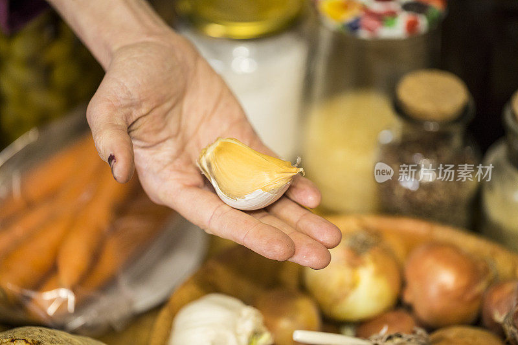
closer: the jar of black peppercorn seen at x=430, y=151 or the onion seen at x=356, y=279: onion
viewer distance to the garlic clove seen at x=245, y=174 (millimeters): 427
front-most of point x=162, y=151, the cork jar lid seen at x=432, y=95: point x=162, y=151
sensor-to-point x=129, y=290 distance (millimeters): 560
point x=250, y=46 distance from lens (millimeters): 614
